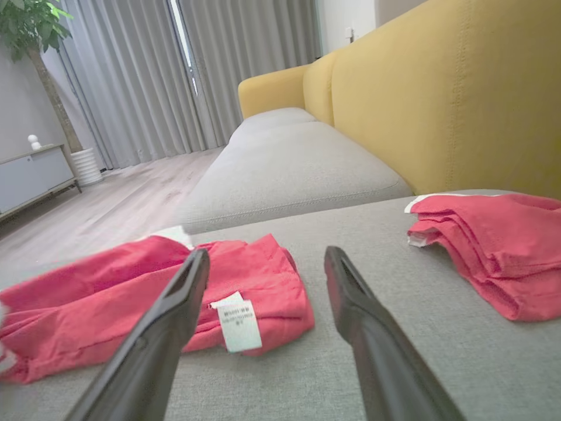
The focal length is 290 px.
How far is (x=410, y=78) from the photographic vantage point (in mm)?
629

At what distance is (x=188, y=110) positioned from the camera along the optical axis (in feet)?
11.59

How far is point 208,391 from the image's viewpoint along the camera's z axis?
18.8 cm

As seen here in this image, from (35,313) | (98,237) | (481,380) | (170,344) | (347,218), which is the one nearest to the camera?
(170,344)

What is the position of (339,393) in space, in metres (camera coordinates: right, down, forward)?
(0.038, 0.117, 0.177)

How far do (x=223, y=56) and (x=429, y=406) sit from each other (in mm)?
3800

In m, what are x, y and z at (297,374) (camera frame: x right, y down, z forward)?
(0.012, 0.114, 0.192)

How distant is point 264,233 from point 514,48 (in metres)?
0.49

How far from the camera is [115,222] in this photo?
1746 mm

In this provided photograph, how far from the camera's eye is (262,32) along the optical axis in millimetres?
3277

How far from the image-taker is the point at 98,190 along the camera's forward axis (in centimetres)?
268.1

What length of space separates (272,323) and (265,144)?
925 mm

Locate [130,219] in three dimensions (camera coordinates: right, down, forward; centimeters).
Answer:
(-93.3, 5.5, 173.7)

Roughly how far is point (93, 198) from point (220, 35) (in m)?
2.22

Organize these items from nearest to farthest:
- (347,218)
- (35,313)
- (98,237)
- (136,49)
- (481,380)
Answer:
(481,380) → (35,313) → (347,218) → (98,237) → (136,49)

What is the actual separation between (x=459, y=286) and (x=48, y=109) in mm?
3899

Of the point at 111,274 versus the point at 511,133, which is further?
the point at 511,133

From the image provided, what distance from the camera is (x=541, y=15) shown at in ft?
1.50

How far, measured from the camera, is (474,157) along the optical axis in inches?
21.27

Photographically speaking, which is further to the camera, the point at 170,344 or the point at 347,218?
the point at 347,218

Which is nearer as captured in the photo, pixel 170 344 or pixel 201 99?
pixel 170 344

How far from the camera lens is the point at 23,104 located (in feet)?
8.60

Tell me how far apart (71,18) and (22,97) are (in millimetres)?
1113
